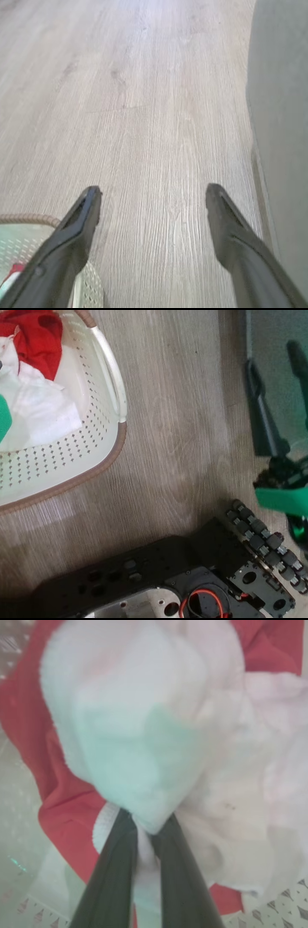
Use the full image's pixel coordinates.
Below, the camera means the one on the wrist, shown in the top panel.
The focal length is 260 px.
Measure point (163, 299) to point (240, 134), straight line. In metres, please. 0.326 m.
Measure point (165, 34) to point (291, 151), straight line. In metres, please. 0.733 m.
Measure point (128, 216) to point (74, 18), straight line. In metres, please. 0.935 m.
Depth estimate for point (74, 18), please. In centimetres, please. 105.8 cm.
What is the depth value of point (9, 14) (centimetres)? 127.8 cm.
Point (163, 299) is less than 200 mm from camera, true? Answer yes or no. No.
